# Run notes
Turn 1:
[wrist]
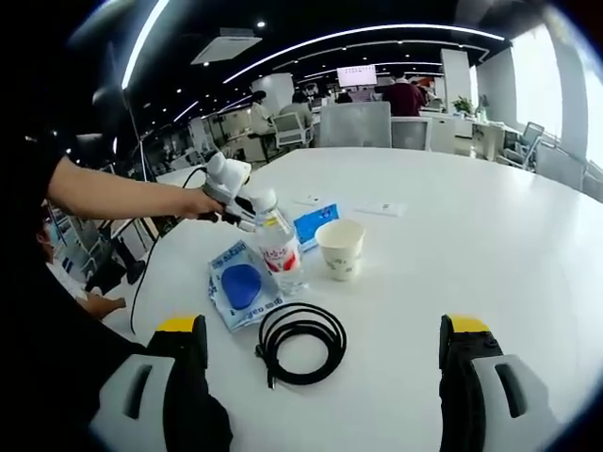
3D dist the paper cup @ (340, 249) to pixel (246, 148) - 514.8 cm
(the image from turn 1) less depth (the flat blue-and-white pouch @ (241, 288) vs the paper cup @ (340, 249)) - the paper cup
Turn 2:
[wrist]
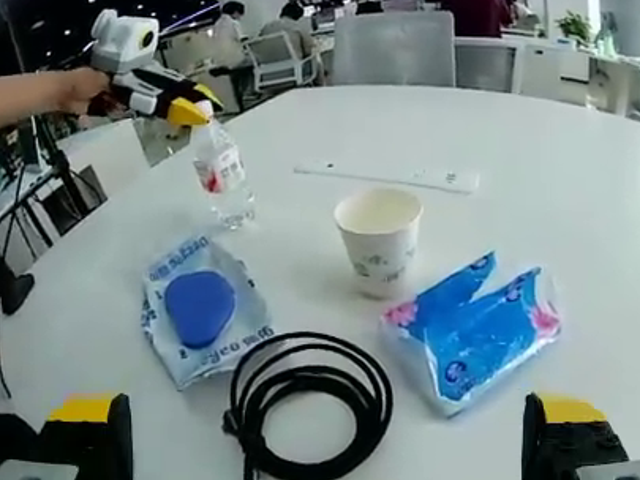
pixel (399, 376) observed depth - 24.9 cm
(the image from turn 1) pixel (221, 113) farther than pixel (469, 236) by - 468.8 cm
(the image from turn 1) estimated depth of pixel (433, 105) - 385.7 cm
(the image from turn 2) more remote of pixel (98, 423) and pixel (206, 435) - pixel (206, 435)
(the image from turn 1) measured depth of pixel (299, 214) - 53.9 cm
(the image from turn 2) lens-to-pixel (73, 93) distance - 29.7 cm
